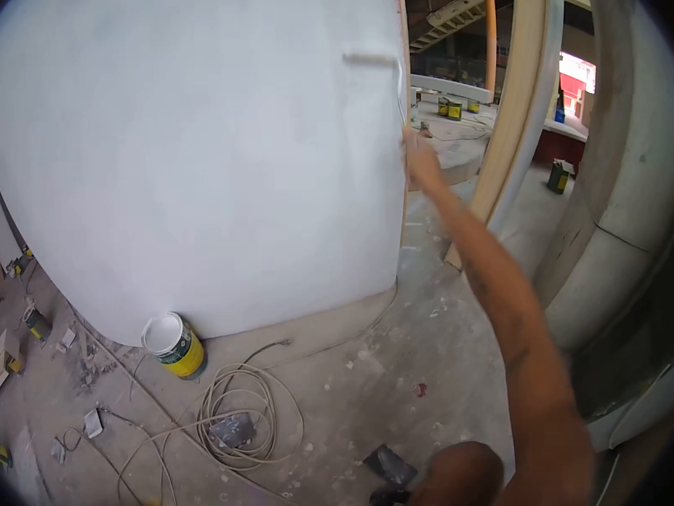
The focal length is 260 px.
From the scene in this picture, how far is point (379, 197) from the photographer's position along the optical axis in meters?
0.682

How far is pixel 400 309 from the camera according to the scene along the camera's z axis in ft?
2.917

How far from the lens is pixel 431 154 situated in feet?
1.427

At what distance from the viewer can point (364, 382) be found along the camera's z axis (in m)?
0.718

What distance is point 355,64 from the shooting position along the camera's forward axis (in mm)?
412

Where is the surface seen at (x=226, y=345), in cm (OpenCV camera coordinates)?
(-38.8, 33.3, 81.5)

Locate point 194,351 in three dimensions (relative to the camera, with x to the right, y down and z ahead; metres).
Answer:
(-0.450, 0.320, 0.694)

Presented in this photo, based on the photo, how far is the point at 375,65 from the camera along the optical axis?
0.422 meters

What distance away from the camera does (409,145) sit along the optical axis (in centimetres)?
44.1

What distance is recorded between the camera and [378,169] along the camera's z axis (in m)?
0.627

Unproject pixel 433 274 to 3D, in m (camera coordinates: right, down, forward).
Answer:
(0.385, 0.090, 0.986)

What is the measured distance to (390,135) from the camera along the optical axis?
554 mm
